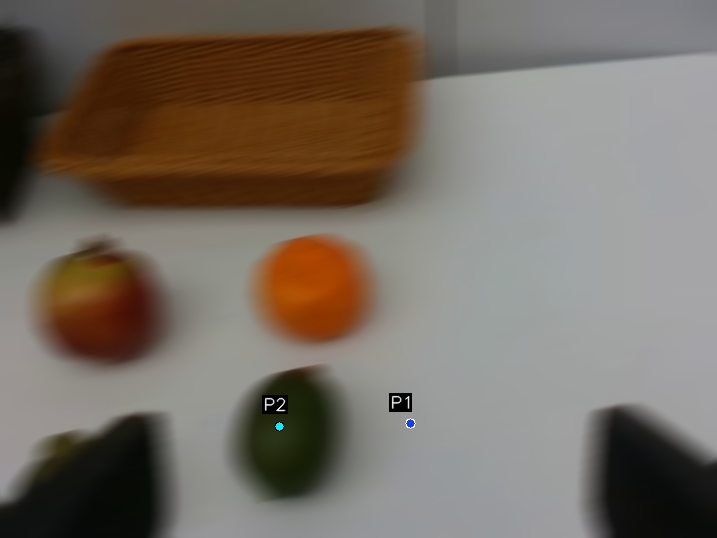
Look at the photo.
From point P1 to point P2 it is 3.6 in.
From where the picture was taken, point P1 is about 16.4 in away.
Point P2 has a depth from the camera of 14.3 in.
